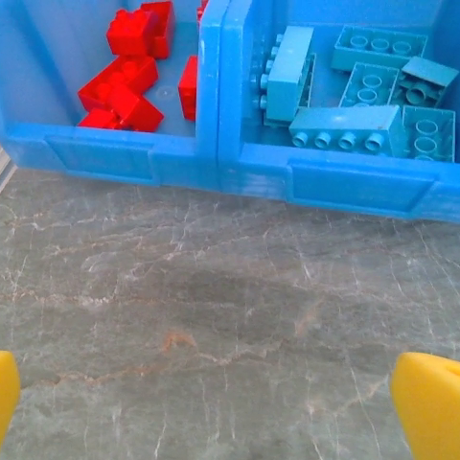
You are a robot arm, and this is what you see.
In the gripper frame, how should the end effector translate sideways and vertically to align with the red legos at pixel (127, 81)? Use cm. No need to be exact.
6 cm left and 5 cm up
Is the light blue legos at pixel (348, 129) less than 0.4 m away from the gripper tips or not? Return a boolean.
True
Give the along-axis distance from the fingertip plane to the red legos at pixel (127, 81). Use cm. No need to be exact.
About 26 cm
